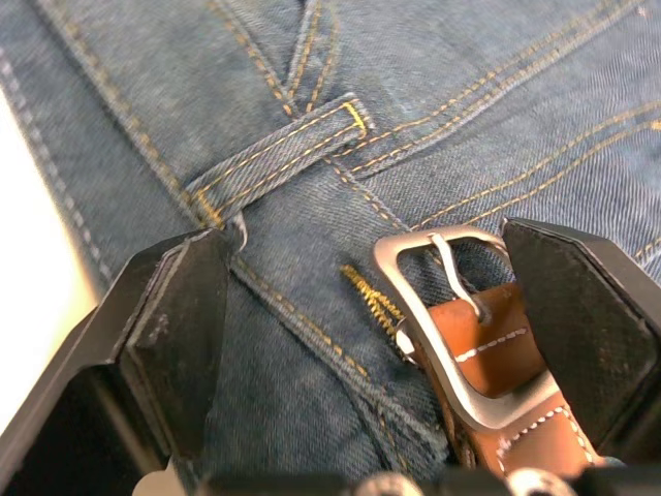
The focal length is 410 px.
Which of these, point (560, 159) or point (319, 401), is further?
point (560, 159)

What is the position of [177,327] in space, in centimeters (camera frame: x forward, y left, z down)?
(6.7, 2.5, 1.4)

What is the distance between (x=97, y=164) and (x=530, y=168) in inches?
5.03

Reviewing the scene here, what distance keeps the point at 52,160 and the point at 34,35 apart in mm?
40

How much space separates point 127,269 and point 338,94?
0.083 metres

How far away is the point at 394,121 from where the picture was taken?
12.6cm

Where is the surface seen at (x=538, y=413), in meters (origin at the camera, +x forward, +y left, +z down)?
(0.087, -0.046, 0.038)

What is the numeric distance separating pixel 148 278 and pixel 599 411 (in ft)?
0.260

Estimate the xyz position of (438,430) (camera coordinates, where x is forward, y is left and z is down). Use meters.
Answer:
(0.091, -0.025, 0.043)

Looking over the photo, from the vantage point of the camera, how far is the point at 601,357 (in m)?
0.066

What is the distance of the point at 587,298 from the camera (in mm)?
69

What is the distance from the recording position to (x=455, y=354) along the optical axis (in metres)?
0.090

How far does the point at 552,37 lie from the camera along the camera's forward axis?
15.8 centimetres

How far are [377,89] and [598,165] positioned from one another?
7.6 cm

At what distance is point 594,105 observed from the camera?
5.70 inches

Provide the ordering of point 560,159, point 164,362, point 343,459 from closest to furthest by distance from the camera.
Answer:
point 164,362
point 343,459
point 560,159

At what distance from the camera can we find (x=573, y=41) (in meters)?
0.159

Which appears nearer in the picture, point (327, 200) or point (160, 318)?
point (160, 318)

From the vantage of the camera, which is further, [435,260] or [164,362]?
[435,260]

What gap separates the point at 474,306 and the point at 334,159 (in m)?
0.056

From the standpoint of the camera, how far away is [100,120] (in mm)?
111

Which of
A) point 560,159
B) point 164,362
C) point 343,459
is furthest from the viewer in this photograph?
point 560,159

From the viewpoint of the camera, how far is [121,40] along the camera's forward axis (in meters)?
0.118
